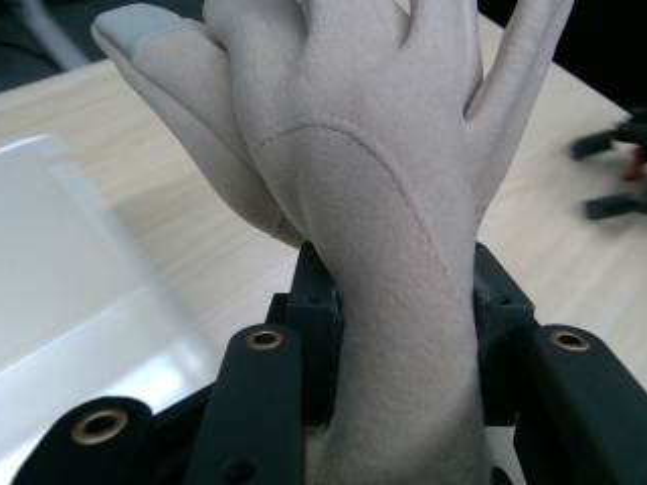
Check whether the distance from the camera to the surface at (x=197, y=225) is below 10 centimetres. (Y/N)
N
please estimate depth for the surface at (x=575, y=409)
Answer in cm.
Estimated at 5.5 centimetres.
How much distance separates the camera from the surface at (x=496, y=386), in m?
Its depth is about 0.080 metres.
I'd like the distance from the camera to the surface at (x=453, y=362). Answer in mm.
73 millimetres or so.
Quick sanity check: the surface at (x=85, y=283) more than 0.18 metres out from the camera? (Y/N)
Y
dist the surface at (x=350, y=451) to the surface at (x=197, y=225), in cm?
Best guess: 29.9 centimetres.
